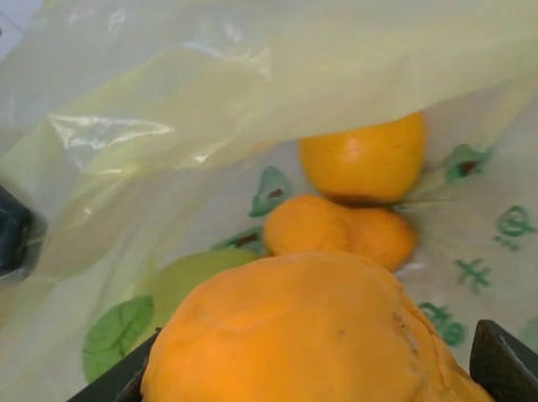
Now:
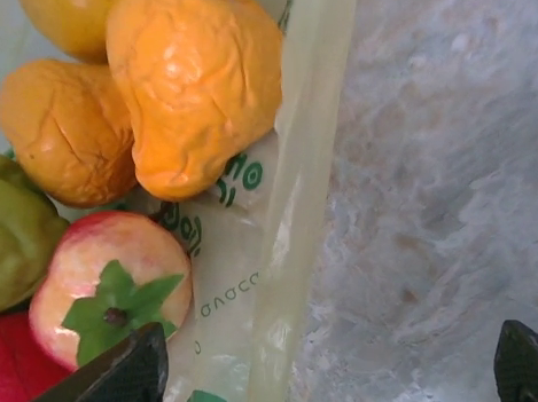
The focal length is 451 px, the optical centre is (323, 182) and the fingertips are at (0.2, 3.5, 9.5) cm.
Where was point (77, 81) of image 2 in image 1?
[341, 223]
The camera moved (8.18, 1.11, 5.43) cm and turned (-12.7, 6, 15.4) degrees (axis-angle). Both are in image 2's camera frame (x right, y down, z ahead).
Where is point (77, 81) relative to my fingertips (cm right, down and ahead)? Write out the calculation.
Match in image 1: (341, 223)
Lens distortion: small
With the camera's turn undone = (341, 223) rotated by (12.7, -6, -15.4) degrees = (291, 124)
Shift in x = 291 - 77 = 214 px
Pixels from centre = 291 - 323 = -32 px
Depth = (focal length * move right - pixels from centre * move ahead) / shift = (451 * 8.18 - (-32) * 5.43) / 214 = (3689.18 - (-173.76)) / 214 = 3862.94 / 214 = 18.1 cm
Right of the camera = (x - centre x) * depth / focal length = (77 - 323) * 18.1 / 451 = -9.9 cm
Down from the camera = (y - centre y) * depth / focal length = (81 - 182) * 18.1 / 451 = -4.1 cm
Offset = (right, down, depth) - fingertips = (-9.9, -4.1, 18.1) - (0.2, 3.5, 9.5) = (-10.1, -7.6, 8.6) cm
Between the fingers? no
